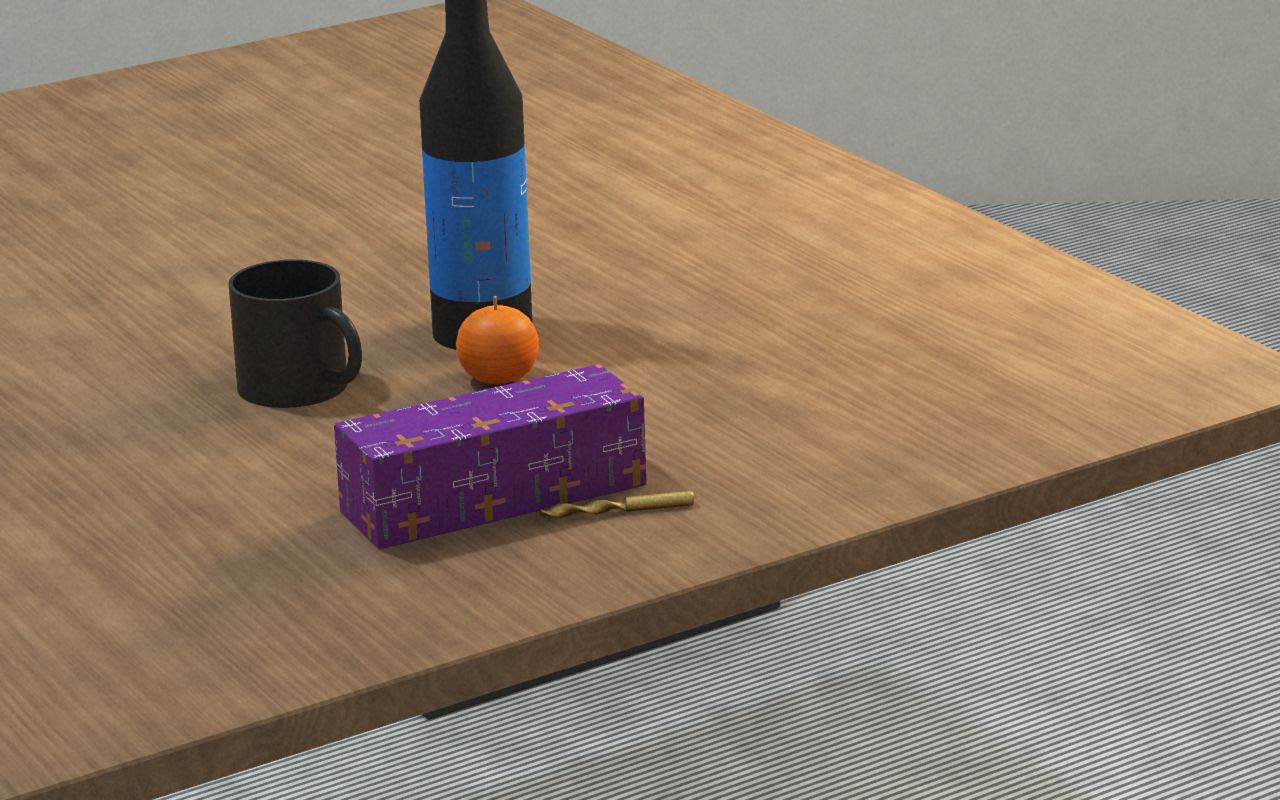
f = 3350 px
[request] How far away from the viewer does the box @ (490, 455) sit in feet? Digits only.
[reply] 7.2
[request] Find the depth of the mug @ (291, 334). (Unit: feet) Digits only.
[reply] 7.8
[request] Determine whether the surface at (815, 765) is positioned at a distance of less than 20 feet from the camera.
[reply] Yes.
